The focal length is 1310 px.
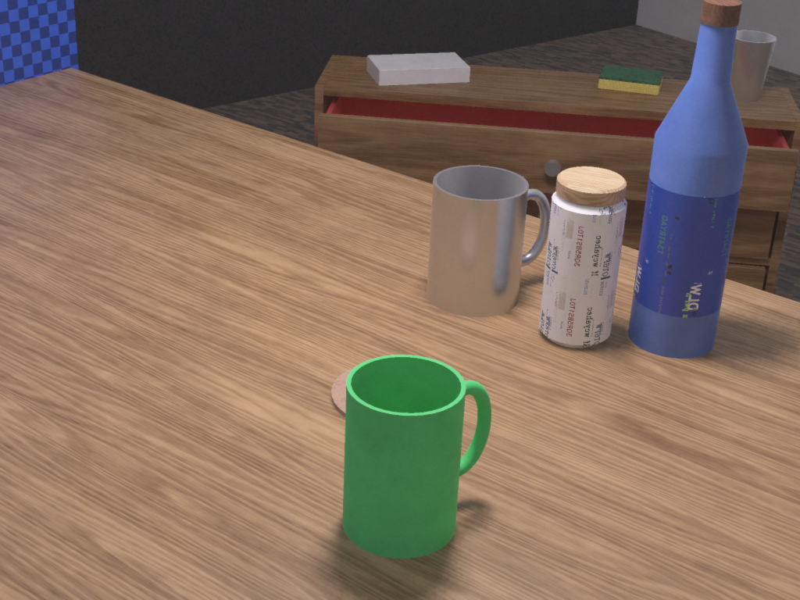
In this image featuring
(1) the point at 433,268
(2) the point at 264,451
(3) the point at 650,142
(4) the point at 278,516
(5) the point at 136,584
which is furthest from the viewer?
(3) the point at 650,142

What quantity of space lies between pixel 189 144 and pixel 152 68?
92.52 inches

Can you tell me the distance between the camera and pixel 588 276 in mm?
1105

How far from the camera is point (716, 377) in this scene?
110.7 centimetres

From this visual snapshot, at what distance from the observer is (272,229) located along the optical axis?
4.408ft

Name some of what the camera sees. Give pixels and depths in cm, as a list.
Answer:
- bottle (692, 201): 106.9 cm

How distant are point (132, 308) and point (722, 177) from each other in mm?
524

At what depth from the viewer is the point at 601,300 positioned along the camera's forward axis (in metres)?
1.120

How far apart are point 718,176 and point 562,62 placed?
141.80 inches

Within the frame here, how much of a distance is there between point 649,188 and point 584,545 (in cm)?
34.4

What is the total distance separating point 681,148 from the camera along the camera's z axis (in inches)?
41.61

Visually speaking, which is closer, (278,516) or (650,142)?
(278,516)

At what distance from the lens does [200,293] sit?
120.7 cm

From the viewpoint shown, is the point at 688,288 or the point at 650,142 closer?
the point at 688,288

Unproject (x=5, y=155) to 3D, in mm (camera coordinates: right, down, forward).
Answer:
(-451, -165, 1498)

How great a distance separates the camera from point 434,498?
33.76 inches

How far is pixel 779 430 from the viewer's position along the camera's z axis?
1035 mm

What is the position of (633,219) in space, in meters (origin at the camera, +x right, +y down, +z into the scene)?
(0.395, -0.137, 2.217)
